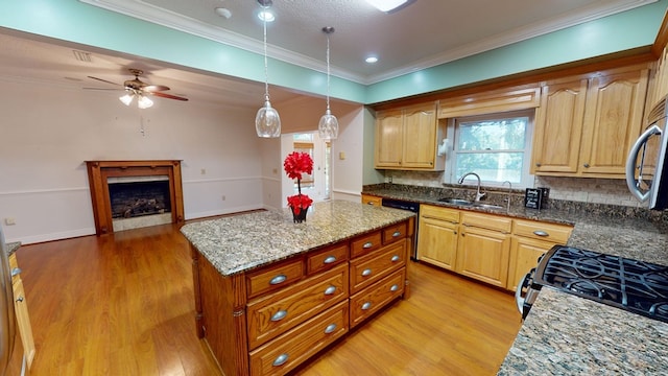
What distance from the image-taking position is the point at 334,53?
276 centimetres

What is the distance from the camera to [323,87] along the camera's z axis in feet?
10.2

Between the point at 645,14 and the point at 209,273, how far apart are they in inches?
137

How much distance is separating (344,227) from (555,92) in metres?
2.34

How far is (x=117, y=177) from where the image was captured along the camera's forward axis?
4527 mm

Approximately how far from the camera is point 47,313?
2.22 m

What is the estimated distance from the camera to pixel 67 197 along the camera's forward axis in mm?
4148

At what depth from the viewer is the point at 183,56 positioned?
2.08 meters

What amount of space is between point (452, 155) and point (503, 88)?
3.31ft

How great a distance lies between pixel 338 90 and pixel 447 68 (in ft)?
4.29

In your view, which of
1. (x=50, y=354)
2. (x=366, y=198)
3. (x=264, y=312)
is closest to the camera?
(x=264, y=312)

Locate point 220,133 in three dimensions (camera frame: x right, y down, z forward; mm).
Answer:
(-2546, -1232, 5641)

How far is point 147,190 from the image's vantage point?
5.03m

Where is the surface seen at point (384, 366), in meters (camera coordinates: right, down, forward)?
(0.35, 1.22, 1.73)

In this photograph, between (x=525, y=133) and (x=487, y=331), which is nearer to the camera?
(x=487, y=331)

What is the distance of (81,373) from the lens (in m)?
1.65

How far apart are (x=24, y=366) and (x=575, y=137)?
3.84 metres

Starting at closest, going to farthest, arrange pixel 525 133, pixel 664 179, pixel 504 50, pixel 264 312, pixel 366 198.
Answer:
pixel 664 179
pixel 264 312
pixel 504 50
pixel 525 133
pixel 366 198

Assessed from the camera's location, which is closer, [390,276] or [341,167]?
[390,276]

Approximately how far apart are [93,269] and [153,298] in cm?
129

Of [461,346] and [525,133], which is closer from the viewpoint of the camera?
[461,346]

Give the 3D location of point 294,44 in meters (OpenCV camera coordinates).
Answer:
(-0.39, -1.44, 2.52)

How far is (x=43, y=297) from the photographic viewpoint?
2473mm
